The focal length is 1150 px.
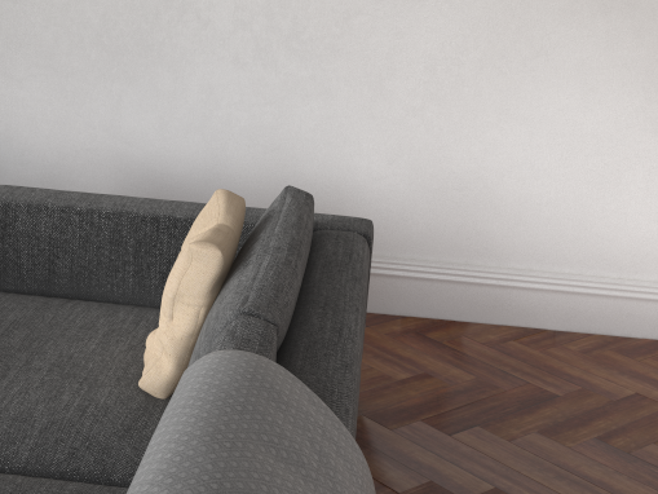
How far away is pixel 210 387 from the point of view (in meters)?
1.96

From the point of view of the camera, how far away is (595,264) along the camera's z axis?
15.1ft

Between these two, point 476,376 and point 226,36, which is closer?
point 476,376

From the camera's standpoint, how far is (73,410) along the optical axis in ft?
9.03

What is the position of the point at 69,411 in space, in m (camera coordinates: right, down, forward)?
(-0.63, 0.40, 2.74)

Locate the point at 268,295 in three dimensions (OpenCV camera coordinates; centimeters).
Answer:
(-13, 11, 250)

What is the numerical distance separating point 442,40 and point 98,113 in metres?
1.38

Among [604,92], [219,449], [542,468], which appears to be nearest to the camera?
[219,449]

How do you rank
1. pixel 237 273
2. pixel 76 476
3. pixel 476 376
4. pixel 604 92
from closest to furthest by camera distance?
pixel 76 476, pixel 237 273, pixel 476 376, pixel 604 92

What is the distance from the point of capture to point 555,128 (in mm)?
4466

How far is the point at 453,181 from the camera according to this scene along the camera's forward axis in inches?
179

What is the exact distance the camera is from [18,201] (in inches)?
139

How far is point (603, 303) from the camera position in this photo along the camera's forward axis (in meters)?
4.64

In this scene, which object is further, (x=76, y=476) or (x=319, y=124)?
(x=319, y=124)

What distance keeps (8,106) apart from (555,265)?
2.28 meters

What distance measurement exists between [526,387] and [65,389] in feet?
6.04

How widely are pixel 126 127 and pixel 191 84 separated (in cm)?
32

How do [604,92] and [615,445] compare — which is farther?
[604,92]

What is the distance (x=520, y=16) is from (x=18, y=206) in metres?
2.01

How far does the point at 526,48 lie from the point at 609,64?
32 centimetres

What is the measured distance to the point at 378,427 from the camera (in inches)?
145

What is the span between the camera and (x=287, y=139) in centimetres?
454

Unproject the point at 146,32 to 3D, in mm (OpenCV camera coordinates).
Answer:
(-706, -827, 4447)
